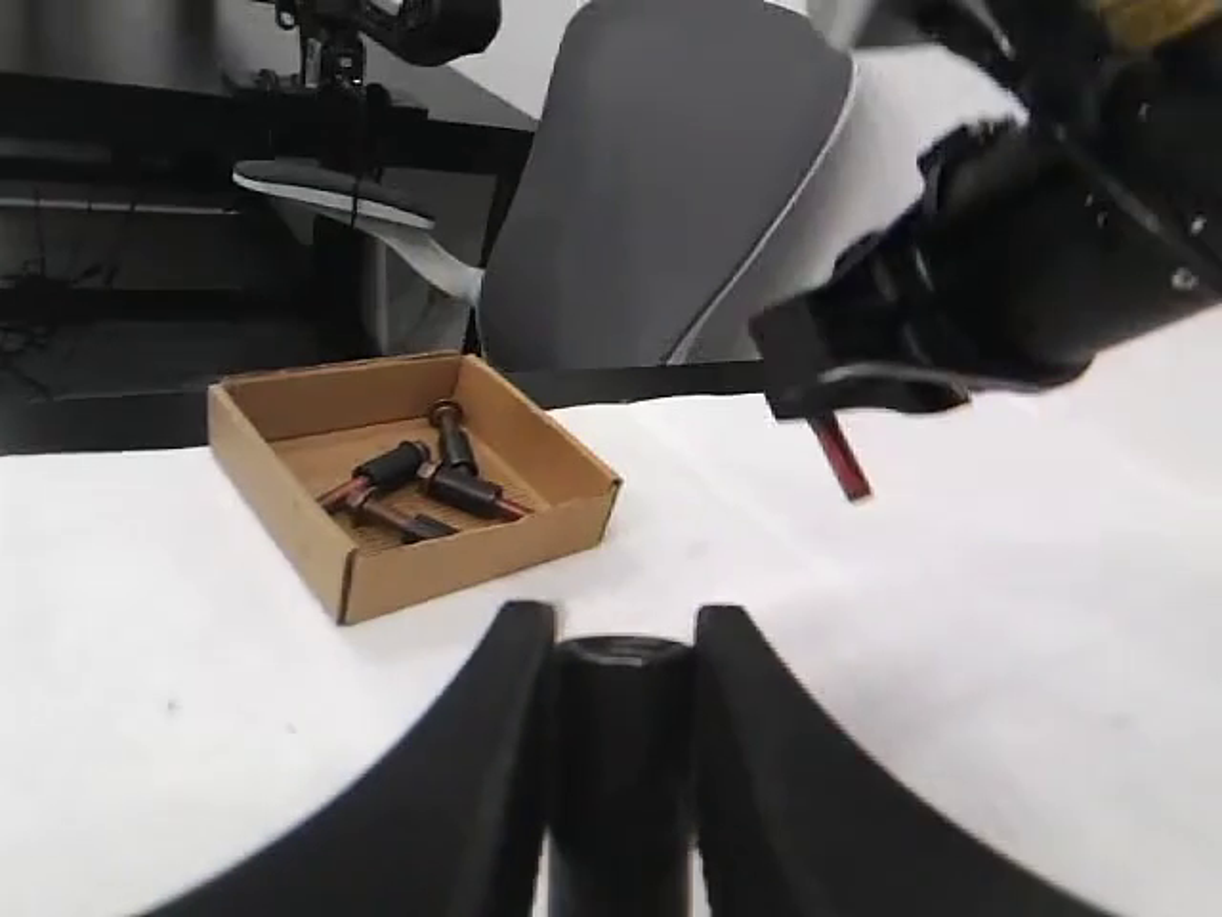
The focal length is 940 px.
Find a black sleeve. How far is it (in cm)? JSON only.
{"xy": [621, 767], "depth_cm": 10.1}
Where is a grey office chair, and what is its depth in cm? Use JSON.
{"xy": [659, 191], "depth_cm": 103.5}
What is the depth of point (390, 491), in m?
0.486
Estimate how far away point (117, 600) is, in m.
0.387
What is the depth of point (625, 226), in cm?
106.9
